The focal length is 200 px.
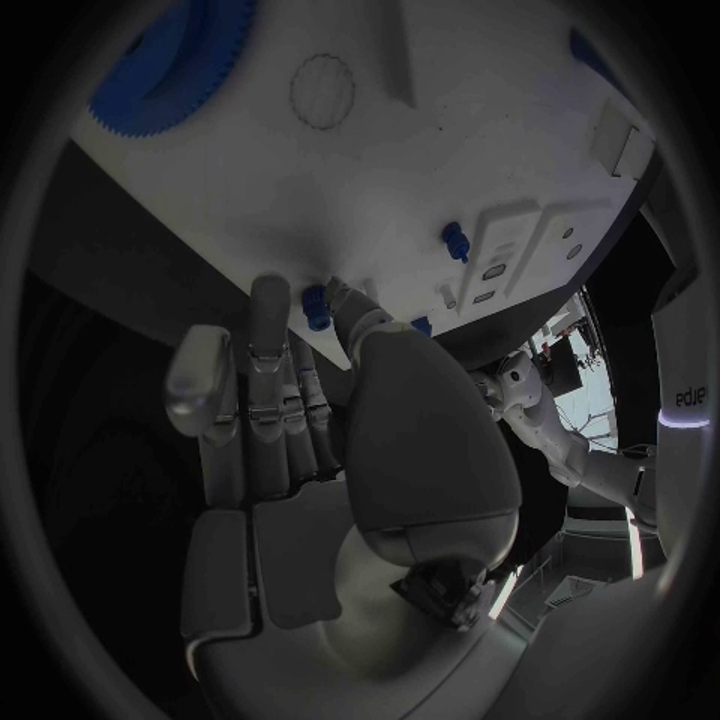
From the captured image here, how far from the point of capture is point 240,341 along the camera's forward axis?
170 millimetres

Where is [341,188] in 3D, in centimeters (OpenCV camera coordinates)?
(-0.7, -6.4, 8.1)

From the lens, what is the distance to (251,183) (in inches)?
2.65

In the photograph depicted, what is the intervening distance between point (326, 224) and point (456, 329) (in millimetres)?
243

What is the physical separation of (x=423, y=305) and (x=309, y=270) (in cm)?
11.9

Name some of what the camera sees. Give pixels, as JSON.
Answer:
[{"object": "big blue toothed gear", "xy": [167, 68]}]

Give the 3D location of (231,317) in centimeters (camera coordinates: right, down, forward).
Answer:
(-9.7, -2.6, 13.9)

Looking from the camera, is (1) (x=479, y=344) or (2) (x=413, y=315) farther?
(1) (x=479, y=344)

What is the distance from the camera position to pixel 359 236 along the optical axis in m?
0.108

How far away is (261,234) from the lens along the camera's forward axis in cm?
9.0

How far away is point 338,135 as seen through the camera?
6.1 centimetres

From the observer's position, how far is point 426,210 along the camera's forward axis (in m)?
0.100

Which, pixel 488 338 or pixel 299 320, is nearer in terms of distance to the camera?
pixel 299 320

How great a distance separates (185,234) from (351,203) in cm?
8.7

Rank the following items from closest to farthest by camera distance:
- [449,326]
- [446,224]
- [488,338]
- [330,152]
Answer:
[330,152] < [446,224] < [449,326] < [488,338]

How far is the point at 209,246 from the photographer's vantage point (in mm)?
84

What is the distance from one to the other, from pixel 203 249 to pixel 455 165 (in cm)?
13.6

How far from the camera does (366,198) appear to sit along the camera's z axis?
0.088 meters
